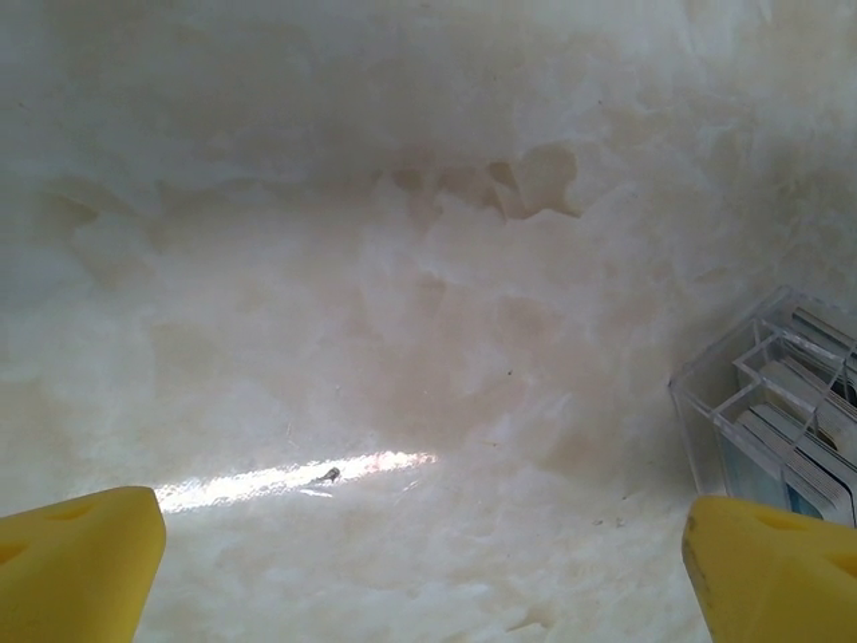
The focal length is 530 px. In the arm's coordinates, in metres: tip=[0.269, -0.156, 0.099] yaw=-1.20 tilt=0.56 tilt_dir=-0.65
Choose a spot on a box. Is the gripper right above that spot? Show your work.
Box: at (784, 402)
Where the gripper would land: (296, 389)
Gap right in the image ≈ 0.189 m
Gap up in the image ≈ -0.018 m
Image right, in the arm's axes = (cos(yaw), sin(yaw)) = (cos(-1.20), sin(-1.20)) = (0.362, -0.932)
Image up, in the arm's axes = (-sin(yaw), cos(yaw)) = (0.932, 0.362)
Move = gap right × image right + gap up × image up = 0.189 × (0.362, -0.932) + (-0.018) × (0.932, 0.362) = (0.052, -0.183) m
Goal = tip + move = (0.269, -0.156) + (0.052, -0.183) = (0.321, -0.339) m
Length of the move = √(0.052² + (-0.183)²) = 0.190 m
Lined up (within 0.02 m)? 0.190 ≥ 0.02, so no
